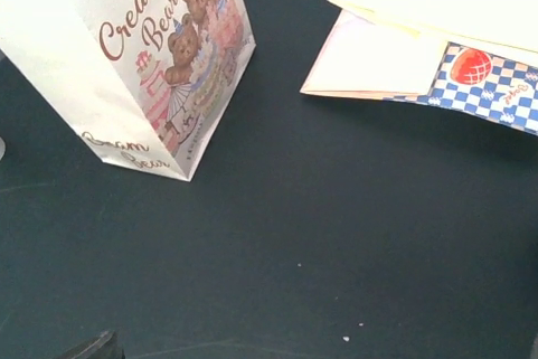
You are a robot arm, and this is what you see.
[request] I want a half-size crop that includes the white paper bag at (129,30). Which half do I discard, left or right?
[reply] right
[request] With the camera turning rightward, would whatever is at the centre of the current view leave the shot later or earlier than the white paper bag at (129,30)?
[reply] later
